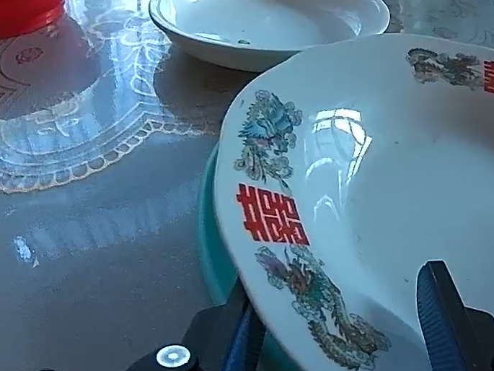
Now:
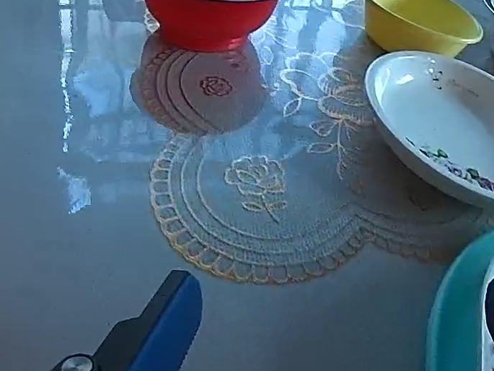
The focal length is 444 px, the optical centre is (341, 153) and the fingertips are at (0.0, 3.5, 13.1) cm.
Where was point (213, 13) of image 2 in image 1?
out of view
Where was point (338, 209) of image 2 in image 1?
[128, 112]
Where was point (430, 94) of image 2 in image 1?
[236, 2]
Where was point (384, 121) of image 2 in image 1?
[172, 29]
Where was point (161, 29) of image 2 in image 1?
out of view
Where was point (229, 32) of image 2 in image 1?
[40, 6]
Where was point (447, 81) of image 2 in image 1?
out of view
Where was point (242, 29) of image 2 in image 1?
out of view
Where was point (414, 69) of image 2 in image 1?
out of view
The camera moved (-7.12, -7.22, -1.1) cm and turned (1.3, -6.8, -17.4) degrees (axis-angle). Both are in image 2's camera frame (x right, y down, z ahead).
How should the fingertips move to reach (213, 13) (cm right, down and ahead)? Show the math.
Same point in image 1: out of view, so can't triangulate
Depth ≈ 25.5 cm
Right of the camera ≈ -7.9 cm
Down from the camera ≈ -8.6 cm
Offset = (right, down, depth) − fingertips = (-7.9, -8.6, 25.5) − (0.0, 3.5, 13.1) = (-7.9, -12.1, 12.4) cm
Between the fingers? no
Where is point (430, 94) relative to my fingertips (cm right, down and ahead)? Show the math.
Same point in image 1: (236, 2)
Lens distortion: too large to triangulate
Depth ≈ 32.6 cm
Right of the camera ≈ 6.7 cm
Down from the camera ≈ -4.4 cm
Offset = (right, down, depth) − fingertips = (6.7, -4.4, 32.6) − (0.0, 3.5, 13.1) = (6.7, -7.9, 19.5) cm
Between the fingers? no
